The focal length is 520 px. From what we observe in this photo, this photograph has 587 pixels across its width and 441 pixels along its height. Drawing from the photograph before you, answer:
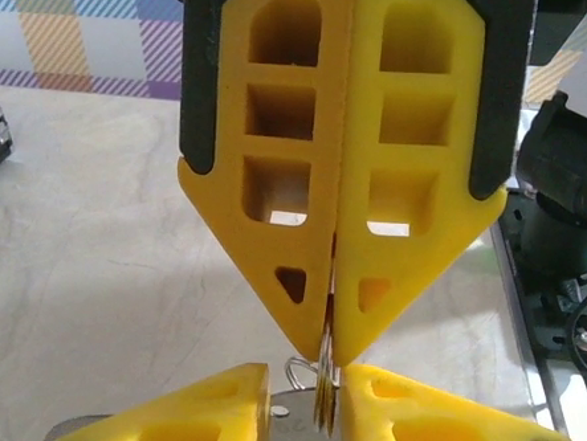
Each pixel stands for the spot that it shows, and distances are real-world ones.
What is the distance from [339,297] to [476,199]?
2.5cm

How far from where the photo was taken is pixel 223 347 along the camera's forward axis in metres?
0.380

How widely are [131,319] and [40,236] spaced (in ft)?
0.457

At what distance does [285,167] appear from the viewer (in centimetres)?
7.9

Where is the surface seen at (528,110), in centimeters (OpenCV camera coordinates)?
(30.7, -14.4, 66.8)

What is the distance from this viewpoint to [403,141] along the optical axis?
3.31 inches

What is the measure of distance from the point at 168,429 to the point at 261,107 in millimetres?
49

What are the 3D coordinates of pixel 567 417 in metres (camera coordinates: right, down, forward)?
(0.180, 0.129, 0.342)

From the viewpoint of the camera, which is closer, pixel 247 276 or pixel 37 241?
pixel 247 276

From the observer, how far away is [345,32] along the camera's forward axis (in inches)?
2.88

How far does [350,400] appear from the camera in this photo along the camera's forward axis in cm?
7.8

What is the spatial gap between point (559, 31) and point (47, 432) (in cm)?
34.9

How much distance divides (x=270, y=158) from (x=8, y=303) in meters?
0.402

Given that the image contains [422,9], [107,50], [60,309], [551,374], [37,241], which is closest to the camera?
[422,9]

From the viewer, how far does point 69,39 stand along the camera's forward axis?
28.55 inches

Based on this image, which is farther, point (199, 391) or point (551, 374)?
point (551, 374)

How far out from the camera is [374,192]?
8.3cm

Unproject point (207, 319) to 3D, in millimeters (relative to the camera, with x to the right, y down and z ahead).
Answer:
(-65, 75, 399)

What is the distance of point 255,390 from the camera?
8.0 centimetres

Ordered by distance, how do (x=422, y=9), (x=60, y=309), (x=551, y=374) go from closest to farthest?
(x=422, y=9)
(x=551, y=374)
(x=60, y=309)

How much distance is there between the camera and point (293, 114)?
81 millimetres

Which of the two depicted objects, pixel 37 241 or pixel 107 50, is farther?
pixel 107 50

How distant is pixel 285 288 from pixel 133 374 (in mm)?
316
